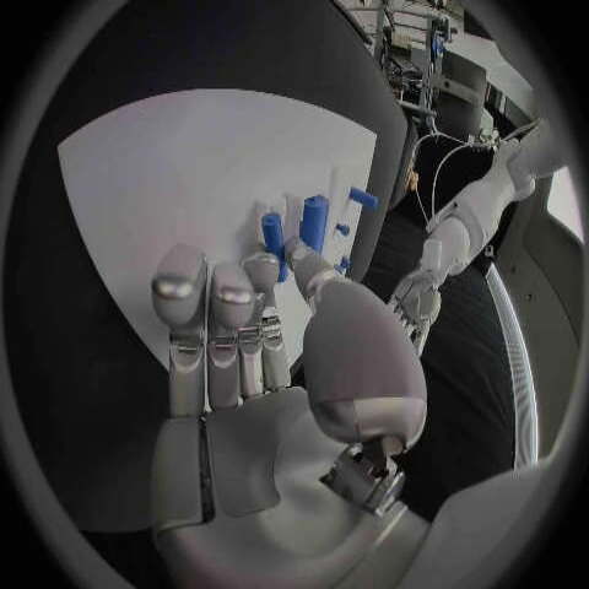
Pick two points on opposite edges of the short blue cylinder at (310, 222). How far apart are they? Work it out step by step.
Physical size ≈ 2.1 cm
Opposite edges: (302, 221), (325, 224)
Apparent size = sqrt((325 - 302)^2 + (224 - 221)^2) = 23 px
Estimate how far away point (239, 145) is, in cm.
8.6
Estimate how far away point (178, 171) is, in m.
0.067
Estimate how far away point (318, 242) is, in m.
0.152
